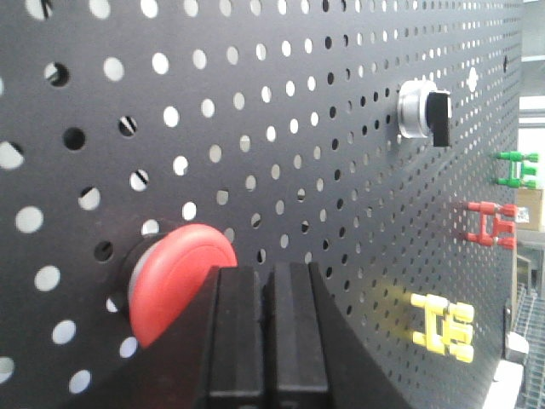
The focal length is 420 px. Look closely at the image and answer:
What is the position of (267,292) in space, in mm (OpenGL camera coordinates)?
(1, -25, -100)

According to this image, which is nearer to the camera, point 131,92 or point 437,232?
point 131,92

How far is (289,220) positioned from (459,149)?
0.257 metres

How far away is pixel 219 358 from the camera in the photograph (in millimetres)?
77

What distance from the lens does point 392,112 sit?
0.833 ft

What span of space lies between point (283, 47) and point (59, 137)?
3.75 inches

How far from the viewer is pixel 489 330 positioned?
55.2cm

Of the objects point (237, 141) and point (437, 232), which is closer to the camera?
point (237, 141)

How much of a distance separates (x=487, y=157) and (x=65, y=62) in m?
0.459

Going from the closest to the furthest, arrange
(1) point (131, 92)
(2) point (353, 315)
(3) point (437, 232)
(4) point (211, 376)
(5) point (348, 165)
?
1. (4) point (211, 376)
2. (1) point (131, 92)
3. (5) point (348, 165)
4. (2) point (353, 315)
5. (3) point (437, 232)

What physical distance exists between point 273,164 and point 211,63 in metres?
0.049

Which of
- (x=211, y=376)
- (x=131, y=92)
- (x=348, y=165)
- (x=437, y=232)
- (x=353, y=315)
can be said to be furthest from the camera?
(x=437, y=232)

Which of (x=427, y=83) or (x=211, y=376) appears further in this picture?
(x=427, y=83)

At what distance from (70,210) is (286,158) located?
91 mm

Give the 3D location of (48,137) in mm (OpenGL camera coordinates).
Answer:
(-54, 12, -106)

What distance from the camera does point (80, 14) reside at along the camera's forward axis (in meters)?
0.109

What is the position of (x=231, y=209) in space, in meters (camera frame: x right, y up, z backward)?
(-0.011, -0.008, -0.155)

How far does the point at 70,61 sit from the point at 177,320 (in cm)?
7.1

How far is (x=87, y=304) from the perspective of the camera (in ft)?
0.389

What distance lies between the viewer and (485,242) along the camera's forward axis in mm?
411

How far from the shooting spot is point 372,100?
0.759 feet

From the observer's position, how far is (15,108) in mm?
100

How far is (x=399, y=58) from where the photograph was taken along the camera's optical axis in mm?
252
